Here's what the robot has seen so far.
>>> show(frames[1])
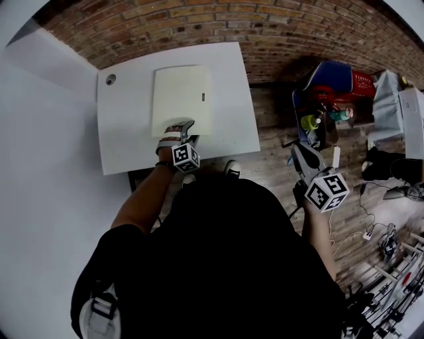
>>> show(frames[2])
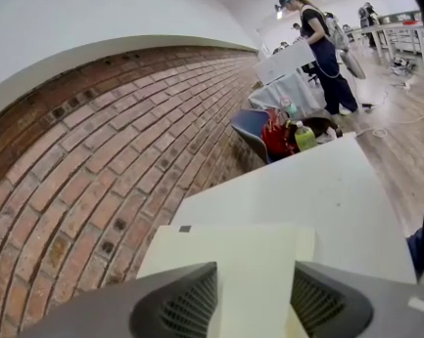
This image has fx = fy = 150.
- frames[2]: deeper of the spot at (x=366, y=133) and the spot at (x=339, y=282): spot at (x=366, y=133)
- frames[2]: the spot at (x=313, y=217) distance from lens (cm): 19
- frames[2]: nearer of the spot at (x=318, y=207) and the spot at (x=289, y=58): spot at (x=318, y=207)
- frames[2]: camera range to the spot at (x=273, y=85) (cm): 139
